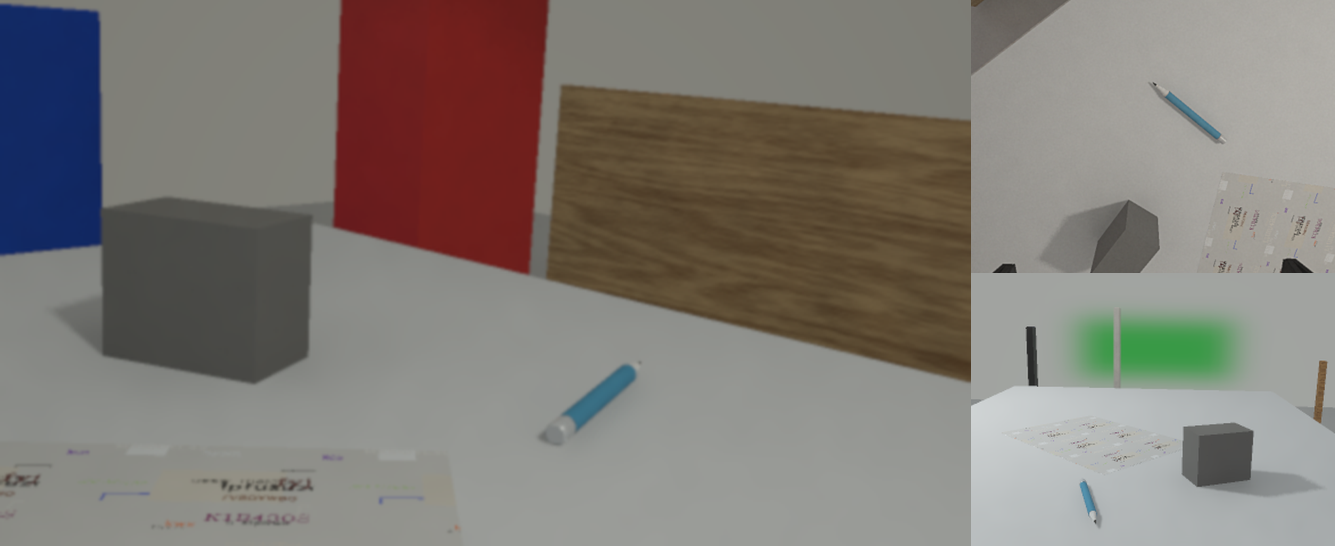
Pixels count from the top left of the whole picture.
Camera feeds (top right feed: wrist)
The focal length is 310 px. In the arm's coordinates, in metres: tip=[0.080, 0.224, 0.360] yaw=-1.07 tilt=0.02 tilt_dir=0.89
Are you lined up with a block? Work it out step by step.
Block: pixel (1126, 248)
Spot straight below the gripper: (1147, 95)
Gap right in the image ≈ -0.029 m
Gap up in the image ≈ -0.167 m
Image right, in the arm's axes = (cos(yaw), sin(yaw)) = (cos(-1.07), sin(-1.07)) = (0.480, -0.877)
Image up, in the arm's axes = (-sin(yaw), cos(yaw)) = (0.877, 0.480)
Move = gap right · image right + gap up · image up = -0.029 · (0.480, -0.877) + (-0.167) · (0.877, 0.480) = (-0.160, -0.055) m
Target = tip + move = (0.080, 0.224) + (-0.160, -0.055) = (-0.080, 0.169) m
Length of the move = √((-0.160)² + (-0.055)²) = 0.169 m
Lined up (within 0.02 m)? 0.169 ≥ 0.02, so no
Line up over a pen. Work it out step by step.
Pen: pixel (1192, 115)
Spot straight below the gripper: (1147, 95)
Gap right in the image ≈ 0.055 m
Gap up in the image ≈ -0.023 m
Image right, in the arm's axes = (cos(yaw), sin(yaw)) = (cos(-1.07), sin(-1.07)) = (0.480, -0.877)
Image up, in the arm's axes = (-sin(yaw), cos(yaw)) = (0.877, 0.480)
Move = gap right · image right + gap up · image up = 0.055 · (0.480, -0.877) + (-0.023) · (0.877, 0.480) = (0.006, -0.059) m
Target = tip + move = (0.080, 0.224) + (0.006, -0.059) = (0.086, 0.165) m
Length of the move = √(0.006² + (-0.059)²) = 0.059 m
Lined up before the move (within 0.02 m)? 0.059 ≥ 0.02, so no
